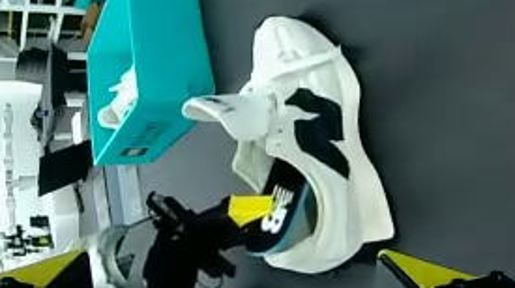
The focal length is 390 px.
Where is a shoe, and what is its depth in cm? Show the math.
Location: (291, 120)
Edge pixels: (240, 176), (357, 112)
Apparent size = √((357 − 240)² + (176 − 112)²) = 133 px
True size ≈ 13.6 cm
Distance from the camera = focal length × true size ÷ apparent size = 390 × 13.6 ÷ 133 = 39.9 cm
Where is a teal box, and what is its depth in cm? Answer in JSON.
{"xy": [150, 27], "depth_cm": 64.1}
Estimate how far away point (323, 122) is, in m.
0.380
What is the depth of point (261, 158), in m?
0.394
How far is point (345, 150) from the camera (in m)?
0.381
